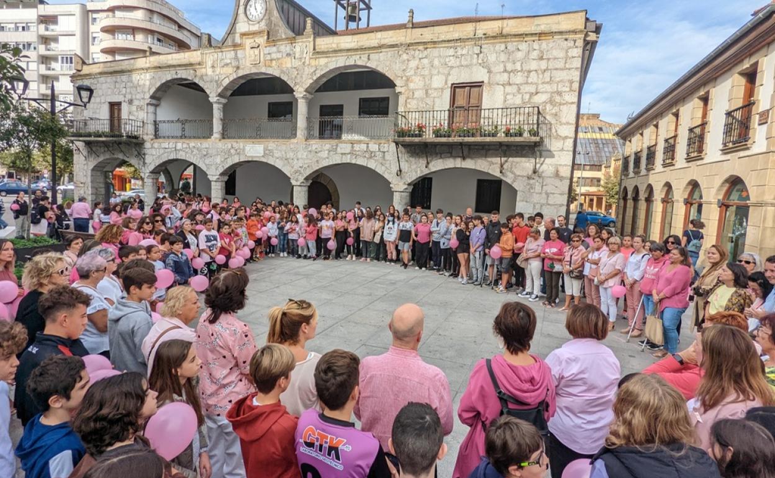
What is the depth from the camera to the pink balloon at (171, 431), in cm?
218.0
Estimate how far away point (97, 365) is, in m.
2.711
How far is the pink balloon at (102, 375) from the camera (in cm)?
244.7
